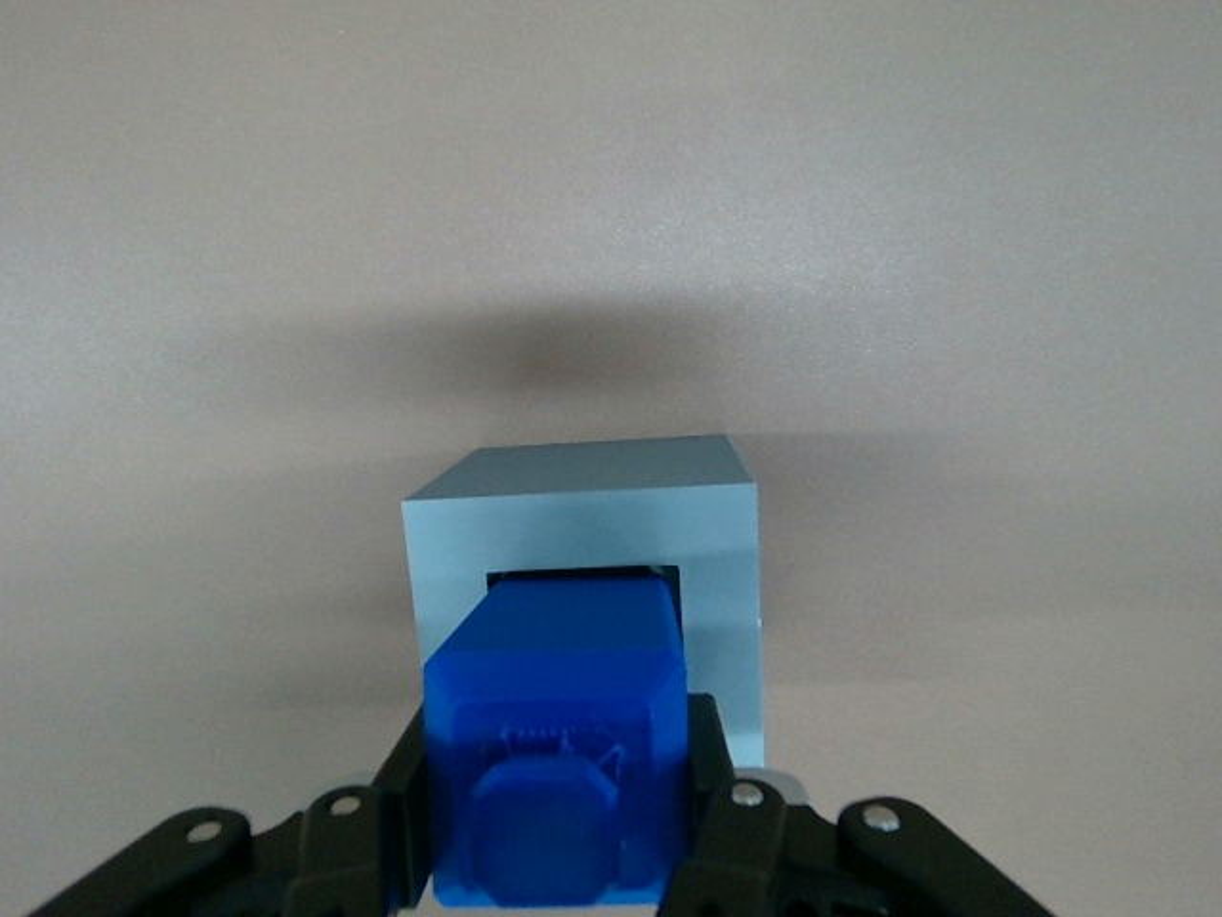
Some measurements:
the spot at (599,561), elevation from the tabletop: 0.08 m
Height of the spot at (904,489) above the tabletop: 0.00 m
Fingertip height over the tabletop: 0.12 m
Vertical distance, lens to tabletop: 0.26 m
